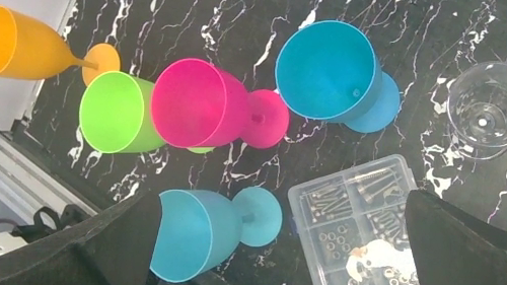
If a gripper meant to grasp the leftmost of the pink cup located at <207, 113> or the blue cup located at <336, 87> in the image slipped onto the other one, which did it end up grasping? The blue cup.
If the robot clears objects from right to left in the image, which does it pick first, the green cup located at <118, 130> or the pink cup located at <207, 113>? The pink cup.
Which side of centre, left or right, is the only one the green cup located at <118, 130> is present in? Left.
